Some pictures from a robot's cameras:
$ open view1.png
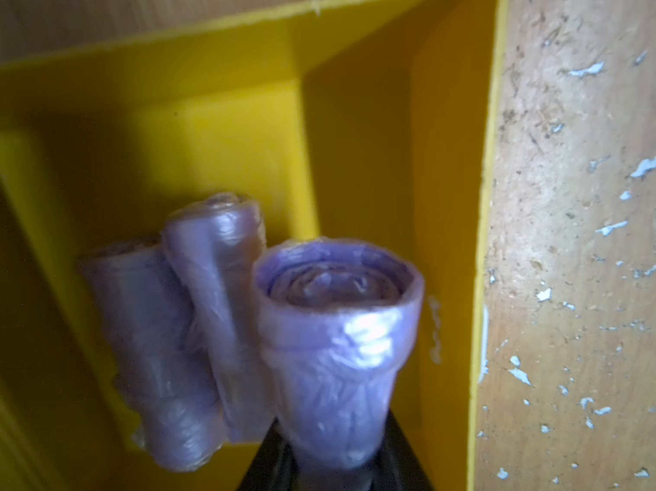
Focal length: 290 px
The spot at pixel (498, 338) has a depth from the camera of 14.8 centimetres.
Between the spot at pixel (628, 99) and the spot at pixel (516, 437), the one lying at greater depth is the spot at pixel (516, 437).
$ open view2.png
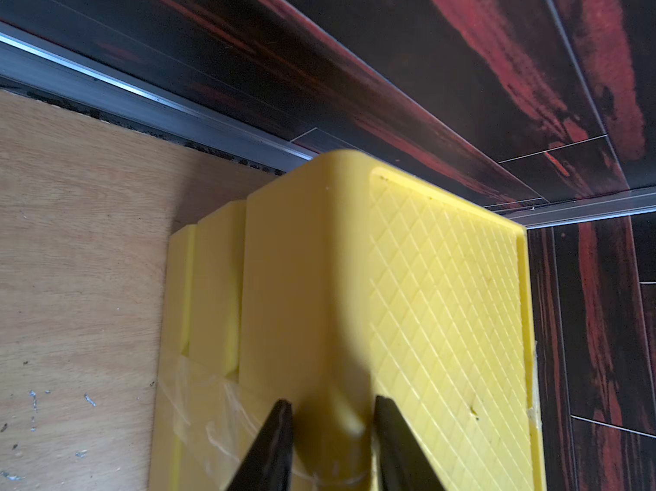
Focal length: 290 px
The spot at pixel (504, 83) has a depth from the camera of 23.4 centimetres.
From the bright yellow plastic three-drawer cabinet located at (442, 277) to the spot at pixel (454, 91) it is 18.4 centimetres.
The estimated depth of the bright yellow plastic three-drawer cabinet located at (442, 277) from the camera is 13.6 centimetres.
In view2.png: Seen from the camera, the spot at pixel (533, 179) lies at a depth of 44.5 centimetres.
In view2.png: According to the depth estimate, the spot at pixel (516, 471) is 16.1 centimetres from the camera.
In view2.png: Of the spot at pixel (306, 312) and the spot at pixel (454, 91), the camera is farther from the spot at pixel (454, 91).
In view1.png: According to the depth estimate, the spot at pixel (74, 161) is 12.6 centimetres from the camera.
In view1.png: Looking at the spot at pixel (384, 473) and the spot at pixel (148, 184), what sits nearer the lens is the spot at pixel (384, 473).
